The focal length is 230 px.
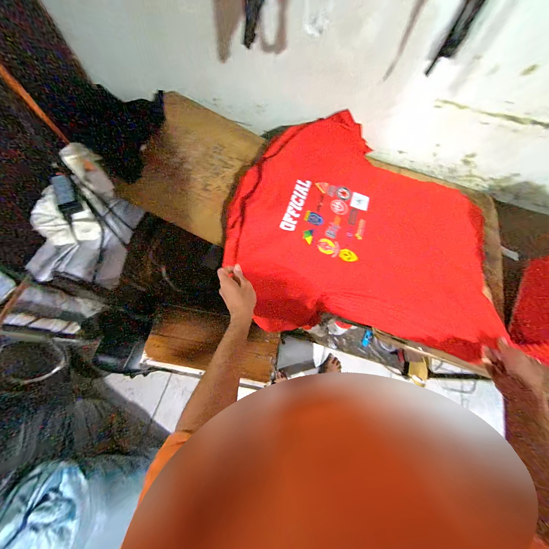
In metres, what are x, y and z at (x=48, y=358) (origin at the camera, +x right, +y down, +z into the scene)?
(-0.952, 0.353, 0.973)

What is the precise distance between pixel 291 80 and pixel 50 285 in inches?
55.95

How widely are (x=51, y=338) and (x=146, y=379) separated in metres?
0.540

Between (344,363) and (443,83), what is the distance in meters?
1.266

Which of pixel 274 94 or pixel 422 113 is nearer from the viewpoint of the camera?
pixel 422 113

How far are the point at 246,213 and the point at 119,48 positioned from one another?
0.652 meters

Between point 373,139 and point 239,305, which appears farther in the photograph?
point 373,139

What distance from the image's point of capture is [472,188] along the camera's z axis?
2.682 feet

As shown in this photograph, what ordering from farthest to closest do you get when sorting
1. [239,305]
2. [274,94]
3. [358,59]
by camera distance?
[274,94], [358,59], [239,305]

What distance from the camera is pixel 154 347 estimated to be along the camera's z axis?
2.695 feet

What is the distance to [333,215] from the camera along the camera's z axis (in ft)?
2.285

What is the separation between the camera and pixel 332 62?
65.0 centimetres

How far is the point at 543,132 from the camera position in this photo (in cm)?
63.0

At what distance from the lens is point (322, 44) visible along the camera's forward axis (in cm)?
61.7

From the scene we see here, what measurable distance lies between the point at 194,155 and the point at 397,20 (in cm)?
60.8

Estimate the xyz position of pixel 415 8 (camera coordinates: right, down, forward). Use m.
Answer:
(0.315, -0.595, 0.516)

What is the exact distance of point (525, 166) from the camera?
2.519 ft

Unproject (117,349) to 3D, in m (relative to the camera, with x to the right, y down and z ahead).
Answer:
(-0.653, 0.312, 0.963)

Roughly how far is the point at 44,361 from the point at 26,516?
50.6 centimetres

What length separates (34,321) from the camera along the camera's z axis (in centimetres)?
110.0

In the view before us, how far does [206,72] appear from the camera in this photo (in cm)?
76.3

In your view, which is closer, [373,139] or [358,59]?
[358,59]

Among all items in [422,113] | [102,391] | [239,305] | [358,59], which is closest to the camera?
[239,305]
